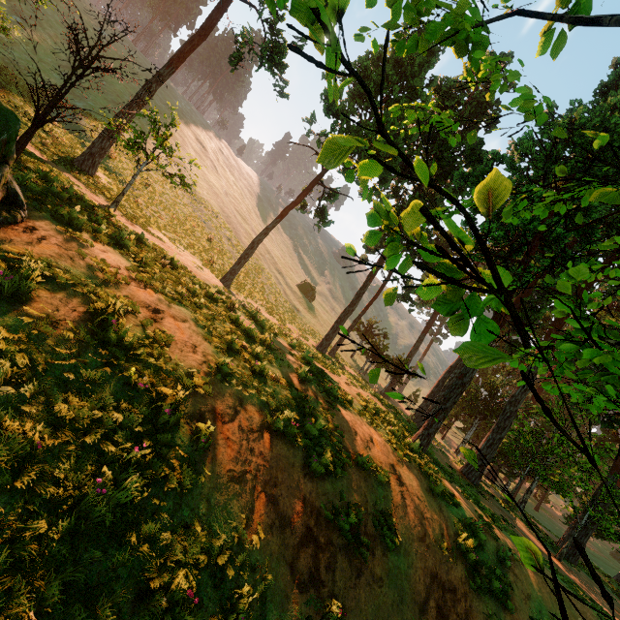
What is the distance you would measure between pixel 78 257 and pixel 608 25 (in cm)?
929

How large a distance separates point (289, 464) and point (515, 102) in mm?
7691

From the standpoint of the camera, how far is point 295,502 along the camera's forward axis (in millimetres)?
6703

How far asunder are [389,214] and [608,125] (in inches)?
614

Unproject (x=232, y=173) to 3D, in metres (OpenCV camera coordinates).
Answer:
(-18.63, -32.52, 74.06)

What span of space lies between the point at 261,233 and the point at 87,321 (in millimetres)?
17288

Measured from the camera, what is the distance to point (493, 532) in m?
11.0

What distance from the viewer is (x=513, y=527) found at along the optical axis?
669 inches

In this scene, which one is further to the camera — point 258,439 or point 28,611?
point 258,439

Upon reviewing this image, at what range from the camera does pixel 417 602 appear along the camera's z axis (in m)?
7.29

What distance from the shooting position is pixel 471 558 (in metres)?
8.73

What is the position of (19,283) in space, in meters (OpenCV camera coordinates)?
(-4.76, -0.44, 5.09)

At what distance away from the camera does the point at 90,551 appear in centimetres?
370

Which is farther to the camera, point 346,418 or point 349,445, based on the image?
point 346,418

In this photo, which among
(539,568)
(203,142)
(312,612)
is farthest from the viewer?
(203,142)

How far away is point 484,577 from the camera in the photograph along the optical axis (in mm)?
8898

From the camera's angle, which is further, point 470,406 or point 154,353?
point 470,406

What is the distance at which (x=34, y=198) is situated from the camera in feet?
25.7

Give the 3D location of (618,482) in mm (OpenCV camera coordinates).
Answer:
(34556, 19367, 34719)

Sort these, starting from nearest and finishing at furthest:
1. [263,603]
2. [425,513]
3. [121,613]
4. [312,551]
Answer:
[121,613] → [263,603] → [312,551] → [425,513]

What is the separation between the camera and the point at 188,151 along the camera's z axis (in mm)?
47406

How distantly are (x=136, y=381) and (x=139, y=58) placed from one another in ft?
261

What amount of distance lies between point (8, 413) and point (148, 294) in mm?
4642
